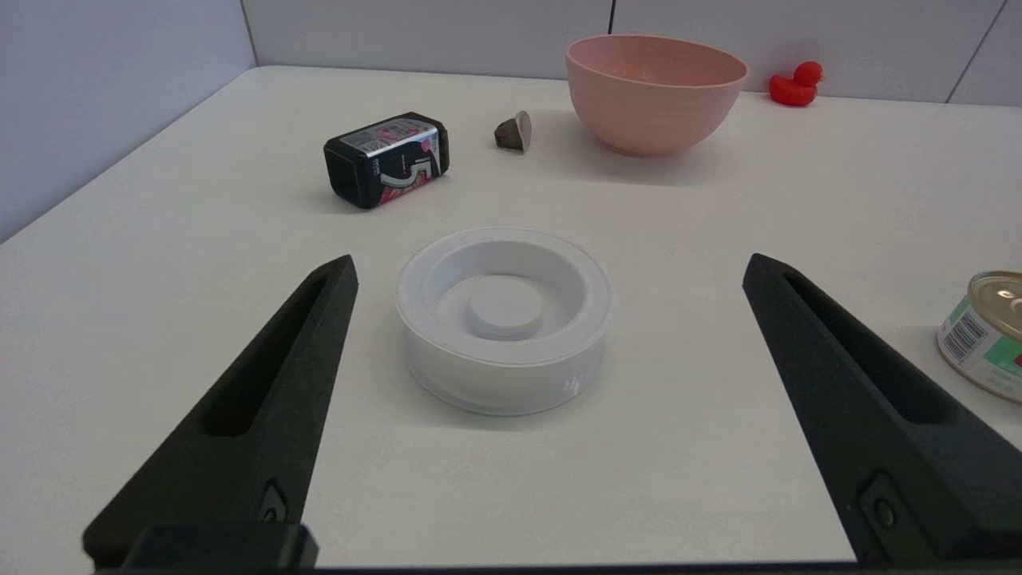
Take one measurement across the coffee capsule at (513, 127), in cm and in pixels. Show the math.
True size ≈ 3.1 cm
Edge pixels: (509, 150), (517, 113)
Size in the image = √((517 - 509)² + (150 - 113)²) = 38 px
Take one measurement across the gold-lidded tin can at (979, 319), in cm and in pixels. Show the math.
True size ≈ 6.0 cm
Edge pixels: (979, 272), (979, 386)
Size in the image = 386 - 272 = 114 px
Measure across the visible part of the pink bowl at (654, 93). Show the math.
True size ≈ 12.8 cm
Edge pixels: (569, 90), (735, 102)
Size in the image = √((735 - 569)² + (102 - 90)²) = 166 px
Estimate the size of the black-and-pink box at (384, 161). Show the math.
True size ≈ 9.0 cm
Edge pixels: (329, 181), (448, 139)
Size in the image = √((448 - 329)² + (181 - 139)²) = 126 px
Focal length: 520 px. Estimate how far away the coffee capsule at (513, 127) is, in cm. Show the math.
Distance from the camera = focal length · true size / size in the image = 520 · 3.1 / 38 = 42.4 cm
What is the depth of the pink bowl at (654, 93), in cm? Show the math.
Distance from the camera = focal length · true size / size in the image = 520 · 12.8 / 166 = 40.1 cm
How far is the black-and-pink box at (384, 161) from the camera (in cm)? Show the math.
Distance from the camera = focal length · true size / size in the image = 520 · 9.0 / 126 = 37.1 cm
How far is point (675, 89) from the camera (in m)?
0.36
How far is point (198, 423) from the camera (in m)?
0.07
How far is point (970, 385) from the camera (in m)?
0.26
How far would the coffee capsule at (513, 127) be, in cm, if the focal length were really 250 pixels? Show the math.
Distance from the camera = focal length · true size / size in the image = 250 · 3.1 / 38 = 20.4 cm
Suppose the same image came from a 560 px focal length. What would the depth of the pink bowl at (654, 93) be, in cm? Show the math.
Distance from the camera = focal length · true size / size in the image = 560 · 12.8 / 166 = 43.2 cm
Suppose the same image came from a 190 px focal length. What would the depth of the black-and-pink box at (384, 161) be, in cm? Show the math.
Distance from the camera = focal length · true size / size in the image = 190 · 9.0 / 126 = 13.6 cm
